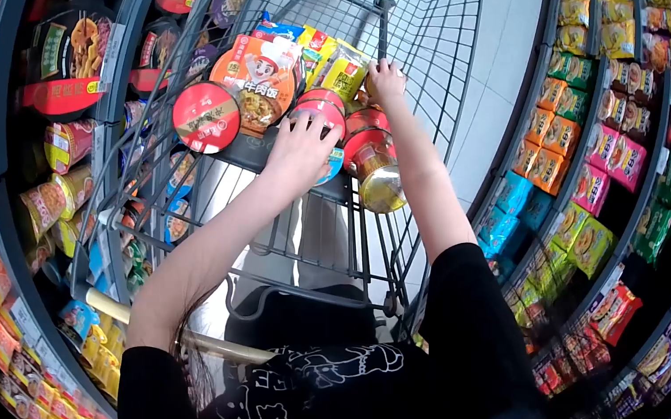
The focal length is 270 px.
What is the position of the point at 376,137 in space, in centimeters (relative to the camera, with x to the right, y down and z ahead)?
(7.8, -13.6, 49.9)

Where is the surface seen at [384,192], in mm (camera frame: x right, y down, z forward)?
(79, -27, 433)

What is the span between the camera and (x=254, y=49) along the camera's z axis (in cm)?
39.1

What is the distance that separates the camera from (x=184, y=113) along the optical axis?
1.145 feet

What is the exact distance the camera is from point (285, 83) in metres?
0.44

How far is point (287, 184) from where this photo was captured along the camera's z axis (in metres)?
0.29

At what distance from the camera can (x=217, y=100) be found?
1.145ft

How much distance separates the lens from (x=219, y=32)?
78.6 cm

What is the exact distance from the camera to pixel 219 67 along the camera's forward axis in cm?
39.9

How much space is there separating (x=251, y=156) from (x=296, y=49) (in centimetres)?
24.5

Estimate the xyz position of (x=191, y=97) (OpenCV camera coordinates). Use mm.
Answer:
(-213, -163, 335)

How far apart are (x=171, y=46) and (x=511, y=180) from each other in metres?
1.43

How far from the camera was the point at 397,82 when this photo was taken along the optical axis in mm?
494

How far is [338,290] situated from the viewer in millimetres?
534

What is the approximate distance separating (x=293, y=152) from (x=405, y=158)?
0.499 ft
